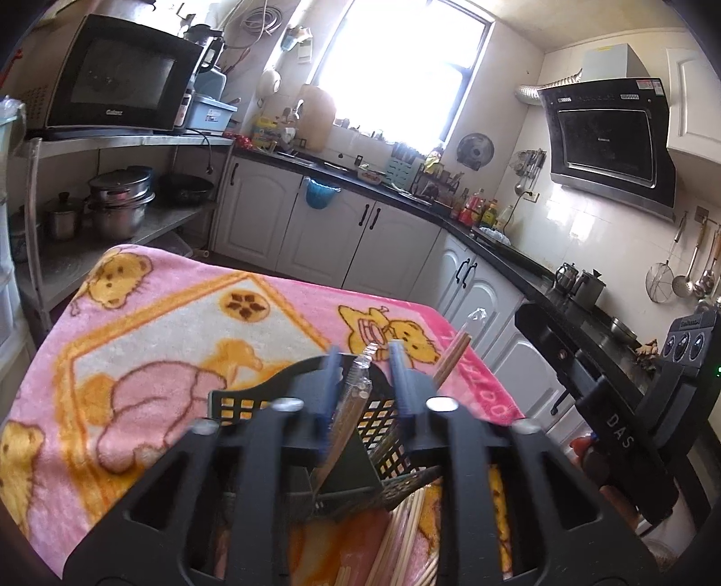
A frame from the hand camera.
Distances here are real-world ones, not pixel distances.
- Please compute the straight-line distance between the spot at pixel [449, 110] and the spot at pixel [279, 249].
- 1.66m
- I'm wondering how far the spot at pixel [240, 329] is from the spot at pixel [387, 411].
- 0.26m
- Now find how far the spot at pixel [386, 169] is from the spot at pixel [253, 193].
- 0.96m
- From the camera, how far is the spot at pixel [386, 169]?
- 1.85m
